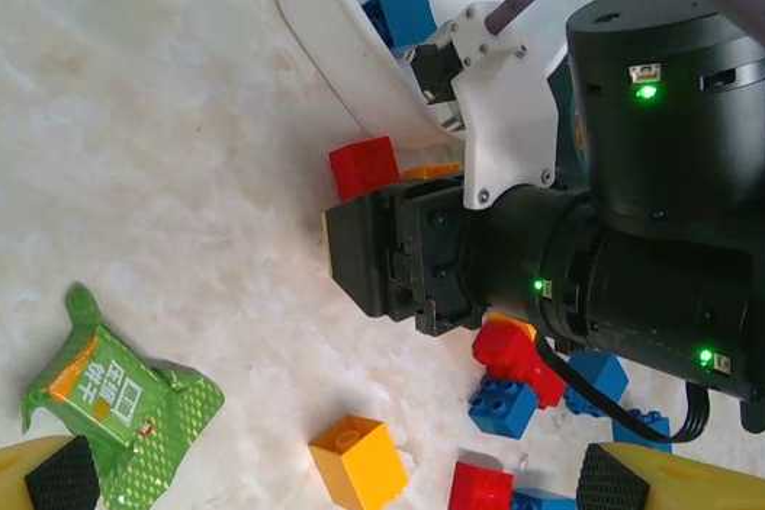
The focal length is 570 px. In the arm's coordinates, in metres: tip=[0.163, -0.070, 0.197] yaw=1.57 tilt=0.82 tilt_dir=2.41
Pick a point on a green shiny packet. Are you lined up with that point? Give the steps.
Green shiny packet: at (118, 400)
Where the gripper would land if lowered straight down: (94, 382)
Gap right in the image ≈ 0.010 m
Gap up in the image ≈ -0.008 m
Image right, in the arm's axes = (cos(yaw), sin(yaw)) = (cos(1.57), sin(1.57)) = (0.001, 1.000)
Image up, in the arm's axes = (-sin(yaw), cos(yaw)) = (-1.000, 0.001)
Move = gap right × image right + gap up × image up = 0.010 × (0.001, 1.000) + (-0.008) × (-1.000, 0.001) = (0.008, 0.010) m
Goal = tip + move = (0.163, -0.070) + (0.008, 0.010) = (0.171, -0.060) m
Length of the move = √(0.008² + 0.010²) = 0.013 m
Lined up (within 0.02 m)? 0.013 < 0.02, so yes
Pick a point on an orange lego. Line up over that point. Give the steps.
Orange lego: at (357, 465)
Where the gripper would land if lowered straight down: (94, 382)
Gap right in the image ≈ 0.126 m
Gap up in the image ≈ -0.047 m
Image right, in the arm's axes = (cos(yaw), sin(yaw)) = (cos(1.57), sin(1.57)) = (0.001, 1.000)
Image up, in the arm's axes = (-sin(yaw), cos(yaw)) = (-1.000, 0.001)
Move = gap right × image right + gap up × image up = 0.126 × (0.001, 1.000) + (-0.047) × (-1.000, 0.001) = (0.047, 0.126) m
Goal = tip + move = (0.163, -0.070) + (0.047, 0.126) = (0.210, 0.056) m
Length of the move = √(0.047² + 0.126²) = 0.134 m
Already lined up (within 0.02 m)? 0.134 ≥ 0.02, so no
